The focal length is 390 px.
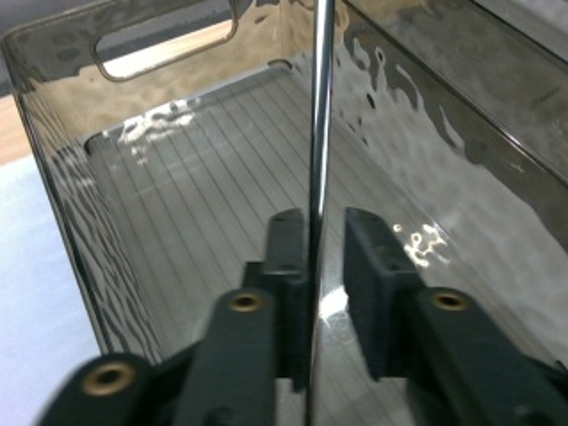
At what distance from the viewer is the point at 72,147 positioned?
0.208 m

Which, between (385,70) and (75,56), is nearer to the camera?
(385,70)

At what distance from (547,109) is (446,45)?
66 millimetres

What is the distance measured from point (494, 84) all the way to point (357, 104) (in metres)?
0.070

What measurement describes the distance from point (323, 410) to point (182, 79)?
0.211 meters

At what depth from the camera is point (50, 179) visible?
0.134 m

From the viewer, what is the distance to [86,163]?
0.764 feet

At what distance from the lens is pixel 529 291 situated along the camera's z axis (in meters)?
0.164

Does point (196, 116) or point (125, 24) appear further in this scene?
point (196, 116)

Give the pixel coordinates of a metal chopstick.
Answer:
(321, 107)

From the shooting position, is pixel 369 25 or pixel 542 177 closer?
pixel 542 177

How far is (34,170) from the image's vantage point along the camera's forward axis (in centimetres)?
23.7

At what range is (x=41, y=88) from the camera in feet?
0.668

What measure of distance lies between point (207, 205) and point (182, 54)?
100 mm

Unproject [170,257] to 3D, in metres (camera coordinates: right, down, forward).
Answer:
(-0.059, 0.023, 0.201)

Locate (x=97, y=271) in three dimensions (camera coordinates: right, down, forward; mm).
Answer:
(-64, 20, 133)

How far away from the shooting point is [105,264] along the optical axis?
0.151 m

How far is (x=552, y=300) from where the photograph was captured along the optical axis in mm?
154
